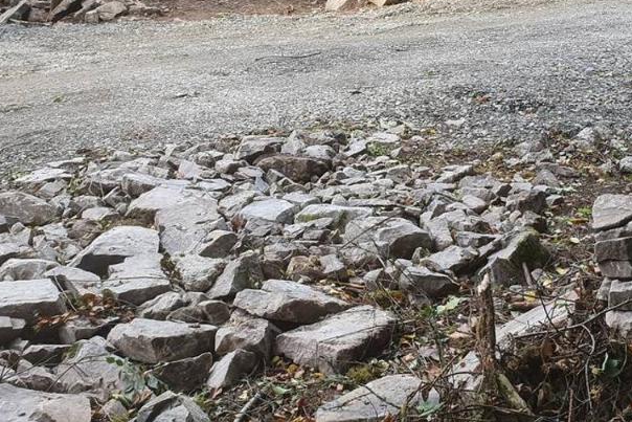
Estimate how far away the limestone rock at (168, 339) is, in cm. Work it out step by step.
Edges: (106, 339), (214, 347)
Actual span ~ 37.6 cm
Span in the image = sqrt((214 - 106)**2 + (347 - 339)**2) = 108 px
Focal length ~ 810 px
Depth = focal length * actual span / span in the image = 810 * 37.6 / 108 = 282.0 cm
